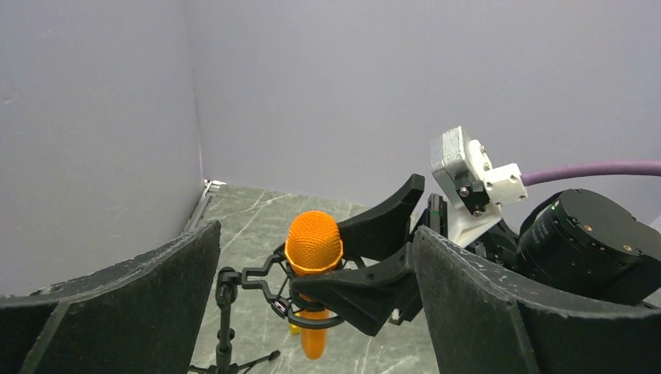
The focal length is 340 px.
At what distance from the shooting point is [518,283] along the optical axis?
82 mm

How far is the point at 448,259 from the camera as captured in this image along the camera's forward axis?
4.04 inches

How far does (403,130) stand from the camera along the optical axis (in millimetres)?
766

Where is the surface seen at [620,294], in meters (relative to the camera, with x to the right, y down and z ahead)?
(0.181, 0.066, 0.207)

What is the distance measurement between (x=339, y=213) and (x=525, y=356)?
0.797 m

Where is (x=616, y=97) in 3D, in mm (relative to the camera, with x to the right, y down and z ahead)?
(592, -190, 687)

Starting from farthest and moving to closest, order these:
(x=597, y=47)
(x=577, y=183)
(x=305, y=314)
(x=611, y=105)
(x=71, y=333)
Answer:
(x=577, y=183) > (x=611, y=105) > (x=597, y=47) > (x=305, y=314) > (x=71, y=333)

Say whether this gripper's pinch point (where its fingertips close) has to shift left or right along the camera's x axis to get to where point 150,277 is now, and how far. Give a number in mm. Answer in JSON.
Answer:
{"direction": "left", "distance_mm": 42}

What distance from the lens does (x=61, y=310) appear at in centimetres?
6.1

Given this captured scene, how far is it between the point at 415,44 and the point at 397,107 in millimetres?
134

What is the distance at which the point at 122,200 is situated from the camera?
0.509 metres

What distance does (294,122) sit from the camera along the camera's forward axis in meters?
0.774

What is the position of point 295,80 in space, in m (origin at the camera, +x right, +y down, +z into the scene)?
(-0.073, -0.230, 0.713)

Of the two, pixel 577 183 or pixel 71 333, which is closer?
pixel 71 333

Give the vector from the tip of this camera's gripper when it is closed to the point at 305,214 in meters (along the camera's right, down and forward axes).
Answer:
(-0.014, 0.004, 0.138)

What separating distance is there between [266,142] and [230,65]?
0.622ft

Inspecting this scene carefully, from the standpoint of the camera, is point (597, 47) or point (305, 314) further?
point (597, 47)

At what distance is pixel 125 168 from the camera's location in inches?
19.84

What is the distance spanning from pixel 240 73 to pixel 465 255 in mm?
702

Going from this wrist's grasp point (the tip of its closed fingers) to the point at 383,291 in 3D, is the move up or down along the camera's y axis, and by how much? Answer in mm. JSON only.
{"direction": "down", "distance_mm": 55}

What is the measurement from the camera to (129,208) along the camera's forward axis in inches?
20.99

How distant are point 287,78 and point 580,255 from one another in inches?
24.71

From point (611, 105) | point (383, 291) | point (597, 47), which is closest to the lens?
point (383, 291)

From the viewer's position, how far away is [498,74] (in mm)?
675

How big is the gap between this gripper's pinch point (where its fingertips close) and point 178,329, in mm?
66

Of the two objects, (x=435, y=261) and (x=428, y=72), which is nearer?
(x=435, y=261)

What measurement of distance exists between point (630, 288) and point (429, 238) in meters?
0.173
